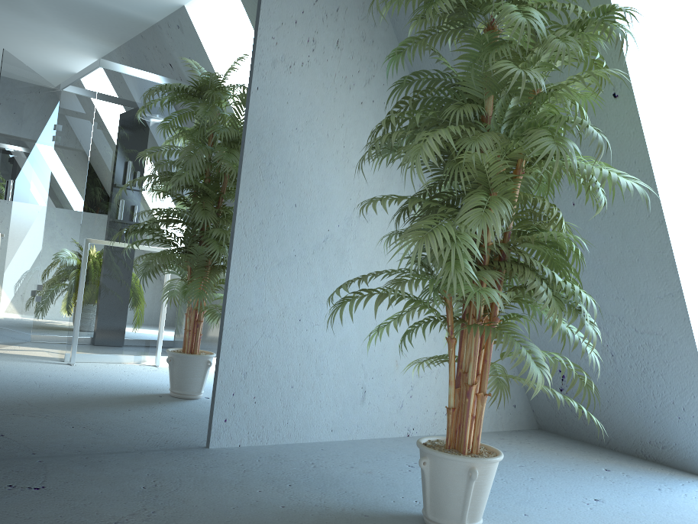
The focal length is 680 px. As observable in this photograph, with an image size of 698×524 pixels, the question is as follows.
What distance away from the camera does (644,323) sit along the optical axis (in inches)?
125

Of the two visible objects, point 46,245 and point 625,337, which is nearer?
point 46,245

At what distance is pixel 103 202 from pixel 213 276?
540 mm

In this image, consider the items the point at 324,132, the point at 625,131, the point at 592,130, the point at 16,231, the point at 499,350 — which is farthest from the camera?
the point at 499,350

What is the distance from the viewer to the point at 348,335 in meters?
3.26

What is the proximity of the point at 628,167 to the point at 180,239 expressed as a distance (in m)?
1.85

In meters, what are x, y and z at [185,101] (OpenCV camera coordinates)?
(-0.66, -0.64, 2.72)

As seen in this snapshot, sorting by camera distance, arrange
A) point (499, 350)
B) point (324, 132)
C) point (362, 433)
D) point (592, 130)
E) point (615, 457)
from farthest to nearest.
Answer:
point (499, 350) > point (615, 457) > point (362, 433) > point (324, 132) > point (592, 130)

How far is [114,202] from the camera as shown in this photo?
2562 millimetres

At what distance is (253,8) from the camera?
9.48 ft

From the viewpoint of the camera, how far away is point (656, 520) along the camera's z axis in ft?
8.40

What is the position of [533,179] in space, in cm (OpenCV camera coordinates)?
(60, -27, 223)

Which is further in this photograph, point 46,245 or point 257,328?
point 257,328

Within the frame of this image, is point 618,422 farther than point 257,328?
Yes

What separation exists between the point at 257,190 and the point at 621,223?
1.59 m

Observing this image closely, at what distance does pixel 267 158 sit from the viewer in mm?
2943

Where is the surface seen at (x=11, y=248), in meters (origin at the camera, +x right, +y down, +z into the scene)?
(-1.18, -0.05, 2.35)

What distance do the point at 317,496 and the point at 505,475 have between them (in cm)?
100

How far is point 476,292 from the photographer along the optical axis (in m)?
2.10

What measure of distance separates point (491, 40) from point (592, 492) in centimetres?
191

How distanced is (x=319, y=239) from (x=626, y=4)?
1.56m

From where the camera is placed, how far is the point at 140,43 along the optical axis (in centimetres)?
260

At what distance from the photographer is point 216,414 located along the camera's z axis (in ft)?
9.33
